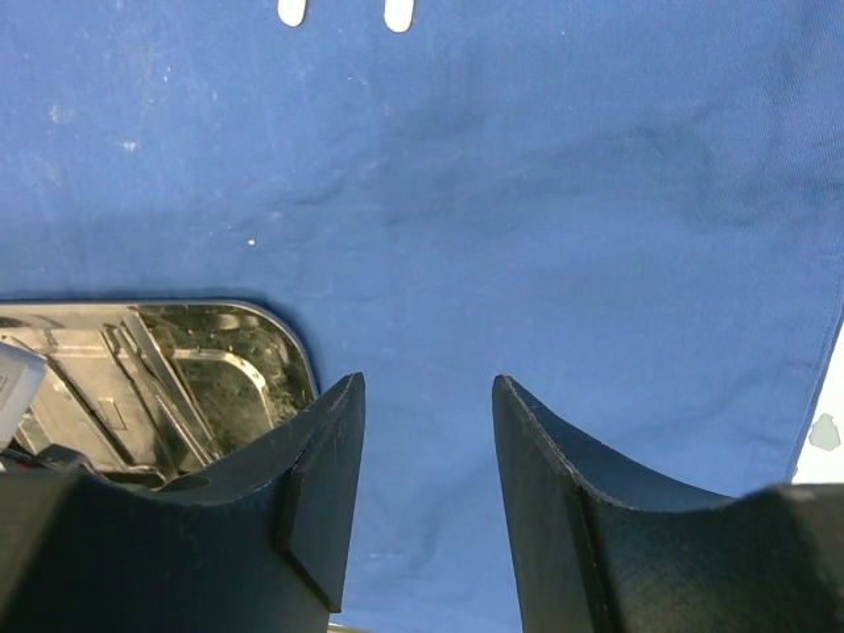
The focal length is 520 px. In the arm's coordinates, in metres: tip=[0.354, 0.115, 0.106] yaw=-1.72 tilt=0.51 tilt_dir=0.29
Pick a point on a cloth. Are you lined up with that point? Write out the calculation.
Cloth: pixel (572, 197)
Where the gripper would land: (476, 283)
Error right in the image ≈ 0.037 m
Error up in the image ≈ 0.040 m
Image right, in the arm's axes = (cos(yaw), sin(yaw)) = (cos(-1.72), sin(-1.72)) = (-0.149, -0.989)
Image up, in the arm's axes = (-sin(yaw), cos(yaw)) = (0.989, -0.149)
Move = error right * image right + error up * image up = 0.037 * (-0.149, -0.989) + 0.040 * (0.989, -0.149) = (0.034, -0.043) m
Target = tip + move = (0.354, 0.115) + (0.034, -0.043) = (0.388, 0.072) m
Length of the move = sqrt(0.034^2 + (-0.043)^2) = 0.055 m
Lined up (within 0.02 m)? 0.055 >= 0.02, so no
